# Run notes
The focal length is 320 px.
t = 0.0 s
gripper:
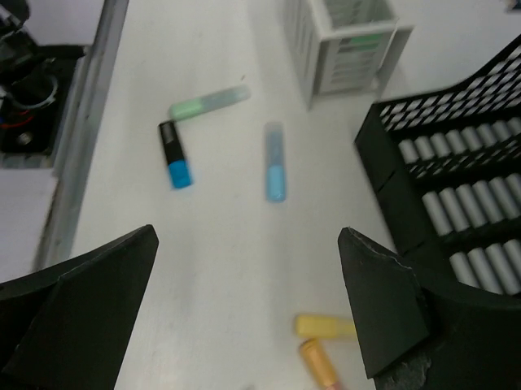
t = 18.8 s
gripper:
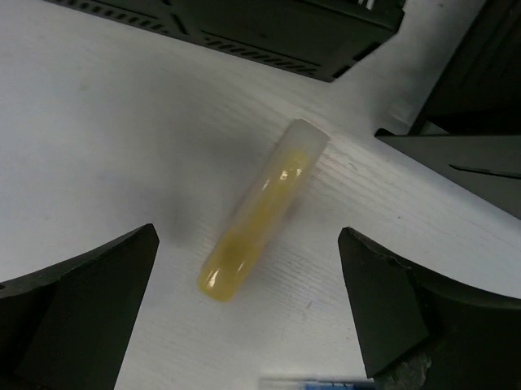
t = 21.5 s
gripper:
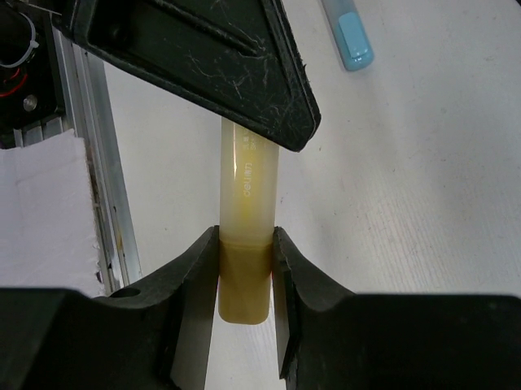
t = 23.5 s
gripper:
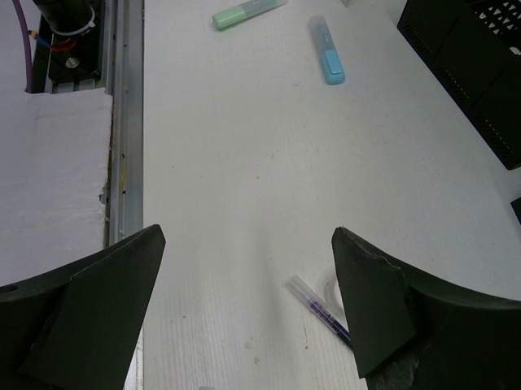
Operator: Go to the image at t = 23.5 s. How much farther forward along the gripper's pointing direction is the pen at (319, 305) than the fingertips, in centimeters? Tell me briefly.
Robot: 3.4 centimeters along the approach axis.
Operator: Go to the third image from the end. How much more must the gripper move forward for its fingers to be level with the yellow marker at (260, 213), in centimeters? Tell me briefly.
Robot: 2.6 centimeters in the pointing direction.
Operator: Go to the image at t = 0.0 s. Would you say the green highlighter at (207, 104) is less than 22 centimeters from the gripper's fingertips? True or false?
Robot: False
